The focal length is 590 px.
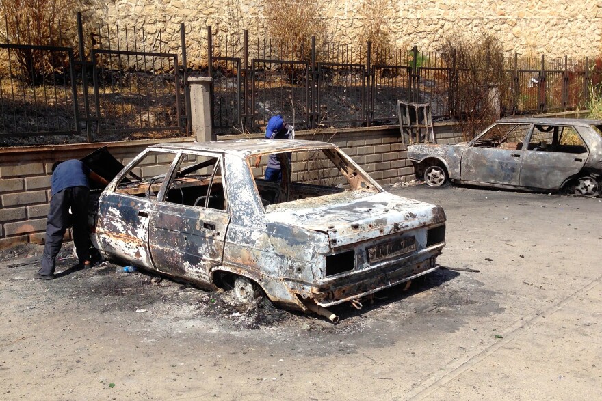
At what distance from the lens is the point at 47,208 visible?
7.77 metres

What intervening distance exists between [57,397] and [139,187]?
3.29 meters

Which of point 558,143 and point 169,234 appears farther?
point 558,143

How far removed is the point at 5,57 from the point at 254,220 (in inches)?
367

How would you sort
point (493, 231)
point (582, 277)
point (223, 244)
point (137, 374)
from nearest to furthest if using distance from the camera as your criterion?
point (137, 374) < point (223, 244) < point (582, 277) < point (493, 231)

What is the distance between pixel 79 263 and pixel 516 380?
16.2ft

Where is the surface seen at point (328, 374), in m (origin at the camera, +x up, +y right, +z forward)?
(-1.16, 0.18, 3.96)

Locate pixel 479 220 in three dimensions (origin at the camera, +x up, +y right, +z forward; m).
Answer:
(-0.31, 2.72, 9.03)

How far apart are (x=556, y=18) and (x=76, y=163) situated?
2089cm

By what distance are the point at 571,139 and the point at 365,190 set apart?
1003cm

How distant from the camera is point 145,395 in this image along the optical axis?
3.70 meters

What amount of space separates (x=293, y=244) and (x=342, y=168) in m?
1.73

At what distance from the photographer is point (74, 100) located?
8.13 meters

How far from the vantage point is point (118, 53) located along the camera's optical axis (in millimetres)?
8383

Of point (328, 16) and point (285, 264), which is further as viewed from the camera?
point (328, 16)

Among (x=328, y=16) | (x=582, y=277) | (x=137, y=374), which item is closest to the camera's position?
(x=137, y=374)

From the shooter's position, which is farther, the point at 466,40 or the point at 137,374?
the point at 466,40

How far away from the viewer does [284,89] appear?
1273 centimetres

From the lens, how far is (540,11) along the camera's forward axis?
21875mm

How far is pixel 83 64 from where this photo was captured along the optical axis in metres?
8.13

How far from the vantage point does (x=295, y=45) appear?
15148 mm

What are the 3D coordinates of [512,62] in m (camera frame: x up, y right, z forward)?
(3.91, 5.97, 16.78)

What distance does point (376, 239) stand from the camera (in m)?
4.75
